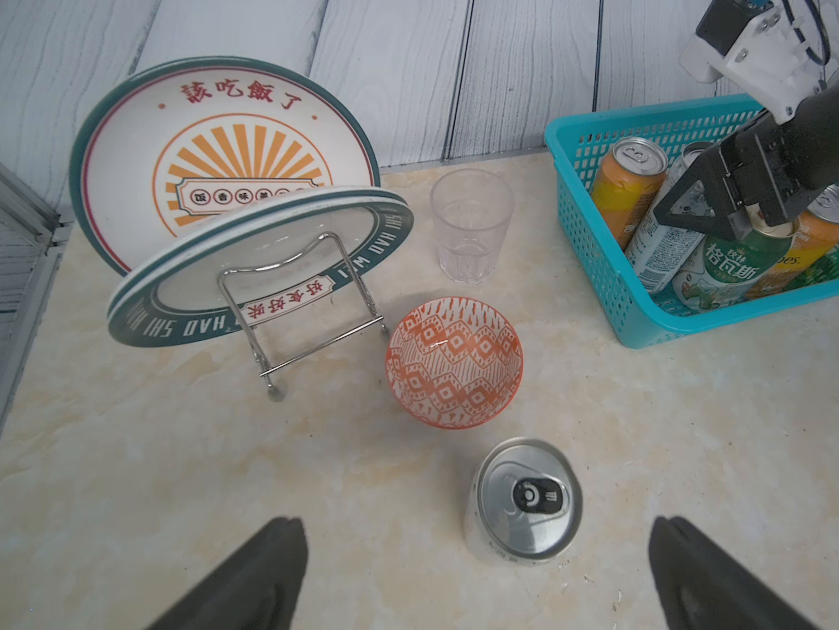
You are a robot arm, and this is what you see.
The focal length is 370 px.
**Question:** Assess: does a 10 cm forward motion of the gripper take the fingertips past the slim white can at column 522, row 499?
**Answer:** yes

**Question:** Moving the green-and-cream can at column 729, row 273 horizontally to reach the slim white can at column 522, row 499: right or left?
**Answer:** left

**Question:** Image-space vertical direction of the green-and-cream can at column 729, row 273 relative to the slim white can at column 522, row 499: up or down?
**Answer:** up

